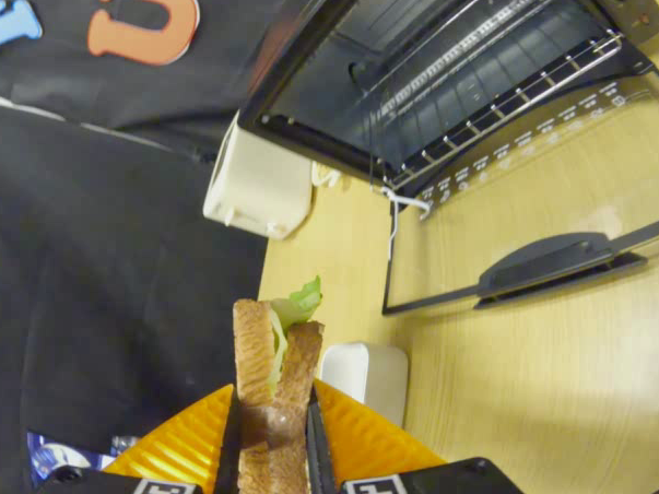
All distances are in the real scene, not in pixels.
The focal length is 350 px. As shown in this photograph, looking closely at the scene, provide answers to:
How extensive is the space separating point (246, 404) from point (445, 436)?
0.19 m

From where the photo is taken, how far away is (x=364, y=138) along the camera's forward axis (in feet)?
1.01

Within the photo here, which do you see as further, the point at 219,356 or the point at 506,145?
the point at 219,356

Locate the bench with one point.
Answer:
(581,392)

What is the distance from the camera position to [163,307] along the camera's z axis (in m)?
0.84

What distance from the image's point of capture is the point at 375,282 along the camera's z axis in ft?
1.26

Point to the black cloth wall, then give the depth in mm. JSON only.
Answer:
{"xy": [57, 284], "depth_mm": 708}

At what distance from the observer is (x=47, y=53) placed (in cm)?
55.7

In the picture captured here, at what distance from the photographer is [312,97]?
28.1cm

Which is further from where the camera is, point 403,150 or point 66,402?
point 66,402

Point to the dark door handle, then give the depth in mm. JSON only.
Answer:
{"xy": [554, 260], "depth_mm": 195}

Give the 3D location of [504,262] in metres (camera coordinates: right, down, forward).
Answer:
(0.130, 0.013, 0.237)

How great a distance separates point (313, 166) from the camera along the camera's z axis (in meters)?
0.56

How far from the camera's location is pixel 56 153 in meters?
0.76

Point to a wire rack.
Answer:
[494,93]

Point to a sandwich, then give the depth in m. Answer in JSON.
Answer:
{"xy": [275, 392], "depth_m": 0.119}

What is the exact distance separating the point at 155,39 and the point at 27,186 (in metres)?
0.60

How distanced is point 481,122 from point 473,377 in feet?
0.75

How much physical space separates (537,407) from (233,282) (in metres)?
0.88

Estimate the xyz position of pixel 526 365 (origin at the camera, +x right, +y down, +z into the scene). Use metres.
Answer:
(0.139, 0.091, 0.201)

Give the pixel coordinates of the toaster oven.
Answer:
(439, 33)

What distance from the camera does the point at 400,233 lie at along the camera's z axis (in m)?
0.37

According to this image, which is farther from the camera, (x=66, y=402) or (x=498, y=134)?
(x=66, y=402)
